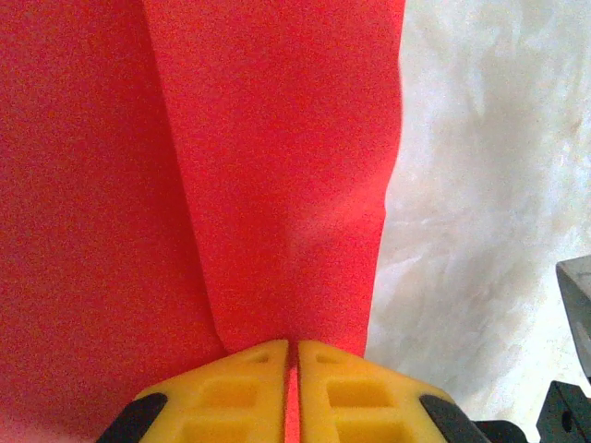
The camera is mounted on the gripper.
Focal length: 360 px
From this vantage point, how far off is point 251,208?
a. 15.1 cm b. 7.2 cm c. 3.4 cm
b
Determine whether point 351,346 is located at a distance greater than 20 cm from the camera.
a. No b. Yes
a
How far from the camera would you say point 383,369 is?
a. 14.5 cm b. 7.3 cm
b
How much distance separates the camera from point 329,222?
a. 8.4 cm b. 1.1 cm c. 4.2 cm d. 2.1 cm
a
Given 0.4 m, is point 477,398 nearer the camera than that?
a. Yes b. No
a
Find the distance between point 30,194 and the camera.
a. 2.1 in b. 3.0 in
a
